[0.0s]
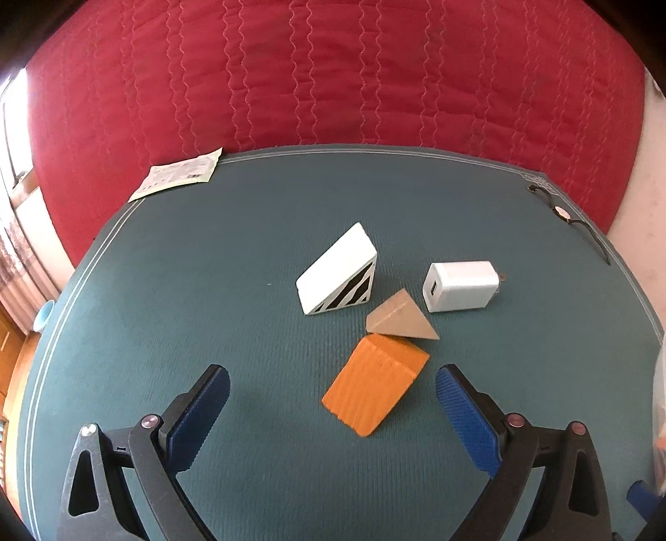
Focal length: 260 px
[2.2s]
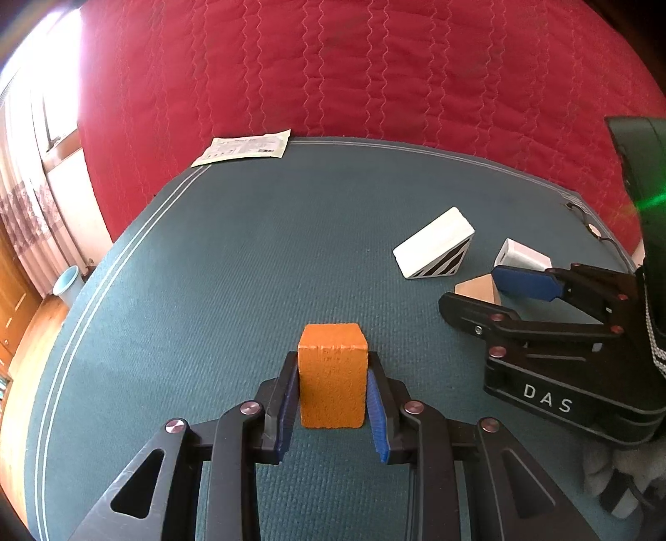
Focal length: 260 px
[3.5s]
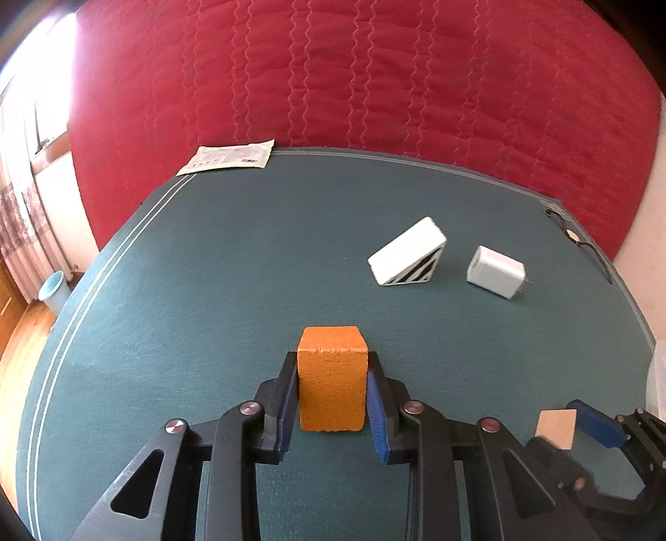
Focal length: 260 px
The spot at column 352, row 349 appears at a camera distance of 4.2in.
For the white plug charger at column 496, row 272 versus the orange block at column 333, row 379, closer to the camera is the orange block.
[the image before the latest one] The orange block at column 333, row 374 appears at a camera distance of 4.2in.
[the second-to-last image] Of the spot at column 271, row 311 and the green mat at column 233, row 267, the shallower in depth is the spot at column 271, row 311.
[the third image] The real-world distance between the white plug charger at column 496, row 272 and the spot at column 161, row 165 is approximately 22.6in.
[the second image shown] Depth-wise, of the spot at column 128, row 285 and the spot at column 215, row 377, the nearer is the spot at column 215, row 377.
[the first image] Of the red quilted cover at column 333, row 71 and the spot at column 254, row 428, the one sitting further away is the red quilted cover at column 333, row 71.
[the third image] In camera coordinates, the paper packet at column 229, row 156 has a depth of 13.4in.
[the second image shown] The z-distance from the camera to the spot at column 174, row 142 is 14.5in.
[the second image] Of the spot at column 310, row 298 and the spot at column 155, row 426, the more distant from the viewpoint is the spot at column 310, row 298.
